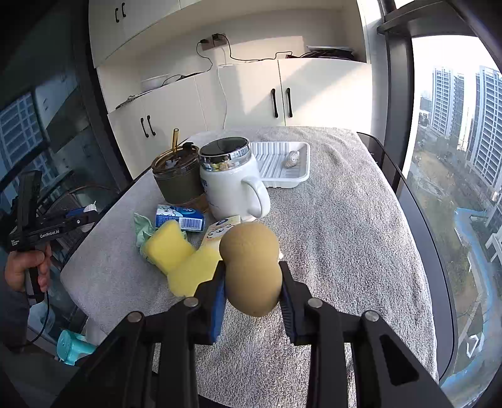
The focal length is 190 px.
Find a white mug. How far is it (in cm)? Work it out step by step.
Pixel: (231, 180)
Edges: (204, 190), (258, 172)
Span in the image = √((258 - 204)² + (190 - 172)²) = 57 px
Real span ≈ 8.2 cm
Distance = focal length · real span / span in the image = 190 · 8.2 / 57 = 27.3 cm
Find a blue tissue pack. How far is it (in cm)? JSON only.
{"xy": [190, 220], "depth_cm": 27.3}
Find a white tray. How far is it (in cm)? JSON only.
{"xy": [270, 155], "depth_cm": 48.5}
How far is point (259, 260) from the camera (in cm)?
9.8
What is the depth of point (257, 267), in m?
0.10
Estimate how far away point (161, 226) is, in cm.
23.3
